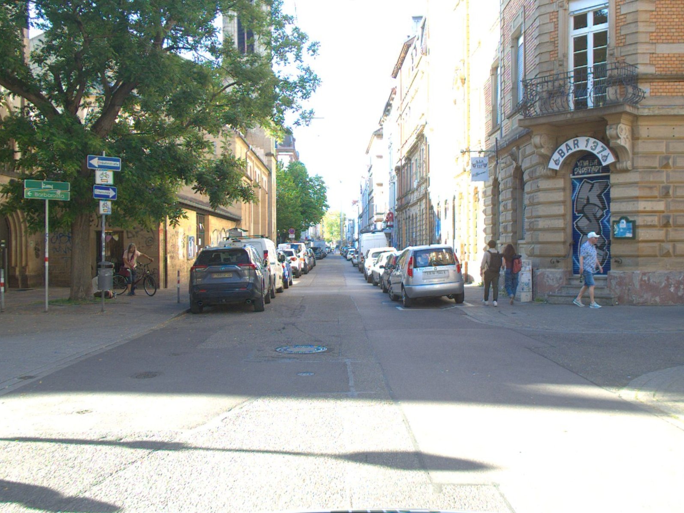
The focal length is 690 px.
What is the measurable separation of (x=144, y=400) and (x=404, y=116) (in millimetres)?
50150

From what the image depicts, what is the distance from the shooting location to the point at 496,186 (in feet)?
82.3

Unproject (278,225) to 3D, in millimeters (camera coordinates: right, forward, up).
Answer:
(-6993, 76214, 3321)

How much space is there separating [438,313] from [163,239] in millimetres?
13632

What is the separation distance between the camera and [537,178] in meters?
19.0

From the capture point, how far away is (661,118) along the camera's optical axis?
1679 cm

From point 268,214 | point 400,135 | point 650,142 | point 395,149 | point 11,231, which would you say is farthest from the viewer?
point 268,214

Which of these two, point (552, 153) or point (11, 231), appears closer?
point (552, 153)

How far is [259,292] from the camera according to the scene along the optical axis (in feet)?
56.4

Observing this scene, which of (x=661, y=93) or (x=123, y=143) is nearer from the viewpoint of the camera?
(x=661, y=93)

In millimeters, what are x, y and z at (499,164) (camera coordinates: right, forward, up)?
(5387, 23622, 3000)

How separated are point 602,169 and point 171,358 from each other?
12731 millimetres

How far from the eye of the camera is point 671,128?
16790 mm

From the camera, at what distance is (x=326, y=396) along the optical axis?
718cm

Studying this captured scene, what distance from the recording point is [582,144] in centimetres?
1749

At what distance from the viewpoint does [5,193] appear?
19724 millimetres

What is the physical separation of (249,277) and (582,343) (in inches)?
344

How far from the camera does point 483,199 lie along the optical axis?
26.6m

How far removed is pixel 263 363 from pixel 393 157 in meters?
58.0

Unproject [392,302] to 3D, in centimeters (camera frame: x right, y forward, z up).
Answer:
(150, 2065, -131)

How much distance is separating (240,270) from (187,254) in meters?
14.6

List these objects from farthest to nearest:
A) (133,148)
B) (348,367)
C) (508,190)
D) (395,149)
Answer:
(395,149), (508,190), (133,148), (348,367)

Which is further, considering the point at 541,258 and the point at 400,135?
the point at 400,135
